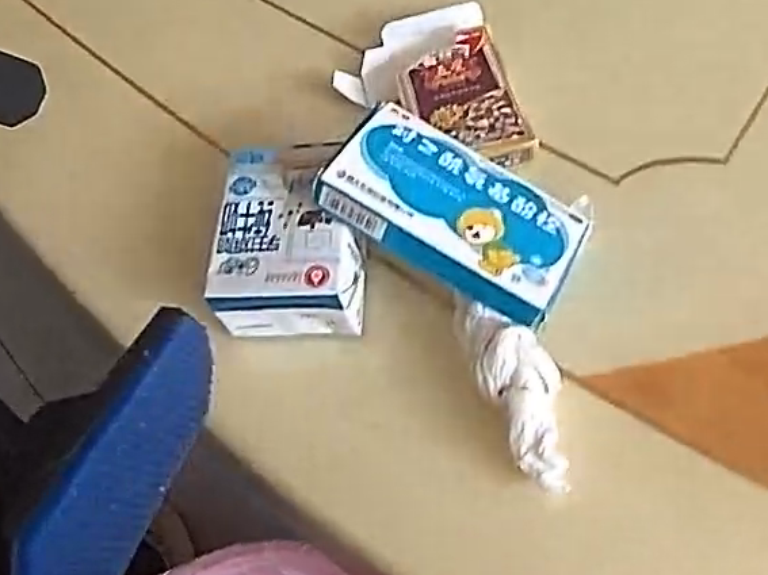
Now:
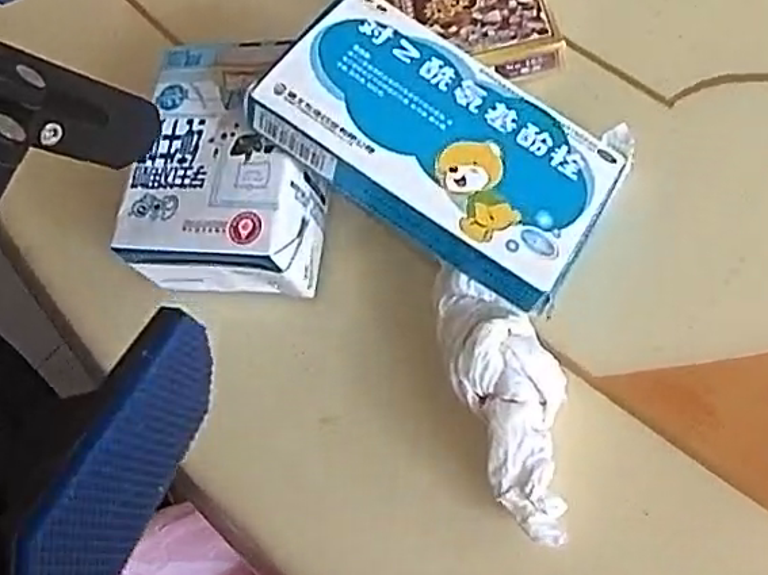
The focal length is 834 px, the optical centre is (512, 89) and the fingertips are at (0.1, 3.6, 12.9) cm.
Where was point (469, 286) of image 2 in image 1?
[484, 311]
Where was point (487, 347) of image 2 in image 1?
[504, 349]
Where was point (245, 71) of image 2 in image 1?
[302, 165]
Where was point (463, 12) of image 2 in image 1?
[460, 121]
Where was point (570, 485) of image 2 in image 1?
[570, 451]
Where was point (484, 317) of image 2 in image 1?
[500, 328]
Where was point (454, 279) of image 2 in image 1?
[472, 307]
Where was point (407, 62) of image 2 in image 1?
[428, 155]
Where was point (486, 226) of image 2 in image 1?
[497, 265]
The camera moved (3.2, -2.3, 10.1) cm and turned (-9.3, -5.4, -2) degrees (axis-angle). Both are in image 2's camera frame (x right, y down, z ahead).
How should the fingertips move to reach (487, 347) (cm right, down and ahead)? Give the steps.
In image 1: (504, 349)
Lens distortion: small
With the camera's turn undone = (504, 349) rotated by (9.3, 5.4, 2) degrees = (575, 208)
Parallax in y = 208 − 347 = -139 px
Pixels from centre = 208 − 89 = 119 px
Depth = (focal length × move down − pixels from centre × move ahead) ÷ parallax = (834 × (-2.3) − 119 × 10.1) ÷ (-139) = (-1918.2 − 1201.9) ÷ (-139) = -3120.1 ÷ (-139) = 22.4 cm
Right of the camera ≈ -0.7 cm
Down from the camera ≈ 7.2 cm
From the fingertips = (right, down, depth) − fingertips = (-0.7, 7.2, 22.4) − (0.1, 3.6, 12.9) = (-0.8, 3.6, 9.5) cm
Between the fingers? no
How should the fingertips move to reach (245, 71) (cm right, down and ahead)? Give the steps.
In image 1: (302, 165)
Lens distortion: small
With the camera's turn undone = (302, 165) rotated by (9.3, 5.4, 2) degrees = (384, 23)
Parallax in x = 384 − 245 = 139 px
Pixels from centre = 384 − 512 = -128 px
Depth = (focal length × move right − pixels from centre × move ahead) ÷ parallax = (834 × 3.2 − (-128) × 10.1) ÷ 139 = (2668.8 − (-1292.8)) ÷ 139 = 3961.6 ÷ 139 = 28.5 cm
Right of the camera ≈ -9.5 cm
Down from the camera ≈ -0.7 cm
From the fingertips = (right, down, depth) − fingertips = (-9.5, -0.7, 28.5) − (0.1, 3.6, 12.9) = (-9.6, -4.3, 15.6) cm
Between the fingers? no
